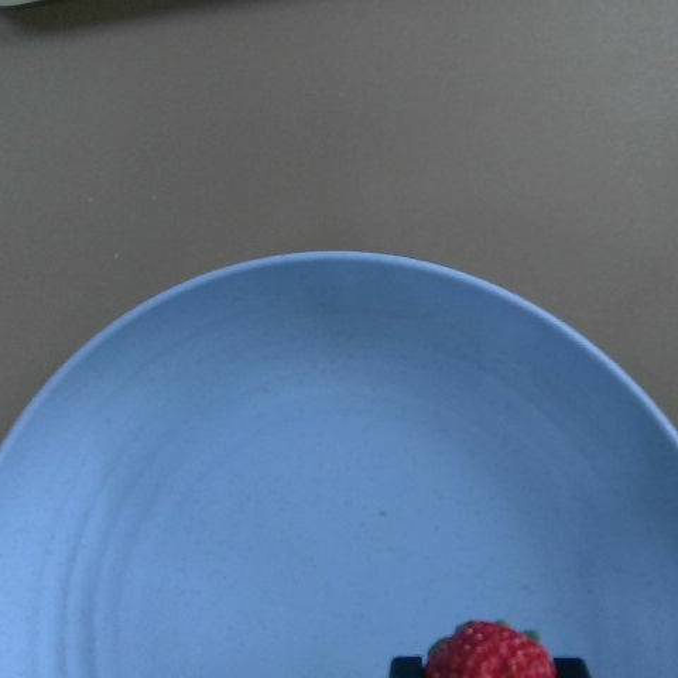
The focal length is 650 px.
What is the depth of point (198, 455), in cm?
20.9
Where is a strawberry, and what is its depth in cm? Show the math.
Pixel: (483, 649)
Edges: (430, 649), (545, 649)
Size in pixels = 545 - 430 = 115 px
Physical size ~ 2.1 cm
Depth = focal length * physical size / size in pixels = 650 * 2.1 / 115 = 11.9 cm
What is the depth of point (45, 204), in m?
0.233
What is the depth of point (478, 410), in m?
0.200
